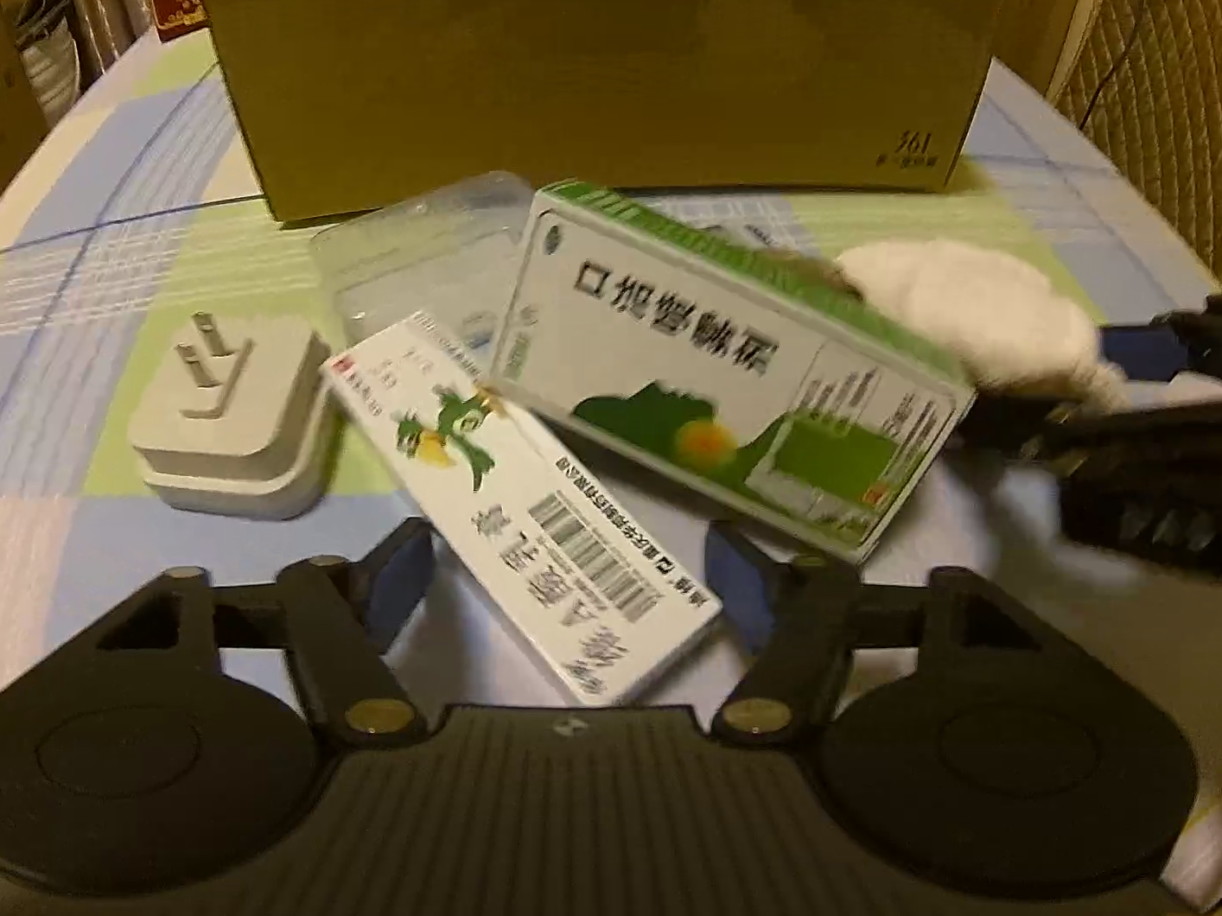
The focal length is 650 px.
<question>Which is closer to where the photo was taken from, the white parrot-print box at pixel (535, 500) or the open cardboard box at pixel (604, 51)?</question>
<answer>the white parrot-print box</answer>
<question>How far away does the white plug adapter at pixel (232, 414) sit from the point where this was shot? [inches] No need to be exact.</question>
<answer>around 7 in</answer>
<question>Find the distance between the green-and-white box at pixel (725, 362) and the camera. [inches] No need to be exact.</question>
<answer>around 6 in</answer>
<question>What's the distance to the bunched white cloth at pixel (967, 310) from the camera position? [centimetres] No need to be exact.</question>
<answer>around 16 cm</answer>
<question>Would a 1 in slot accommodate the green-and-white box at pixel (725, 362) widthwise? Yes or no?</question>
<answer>no</answer>
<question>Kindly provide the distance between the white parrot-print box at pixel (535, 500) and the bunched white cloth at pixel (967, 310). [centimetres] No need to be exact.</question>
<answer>around 13 cm</answer>
